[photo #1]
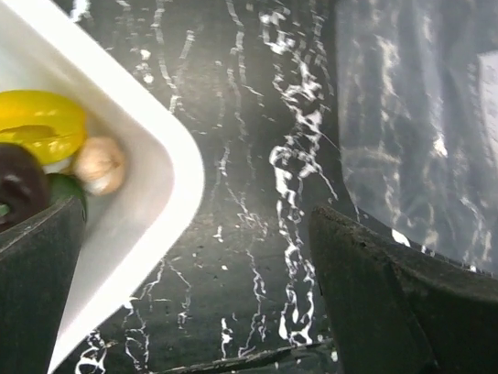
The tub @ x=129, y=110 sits 0.088 m from the gripper's fingertips.
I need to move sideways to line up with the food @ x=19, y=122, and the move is 0.128 m to the left.
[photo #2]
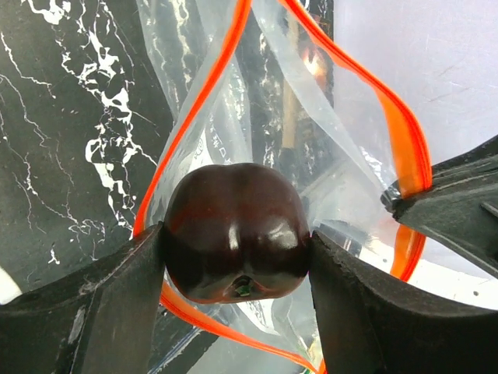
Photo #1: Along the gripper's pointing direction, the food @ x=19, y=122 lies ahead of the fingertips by 0.121 m.
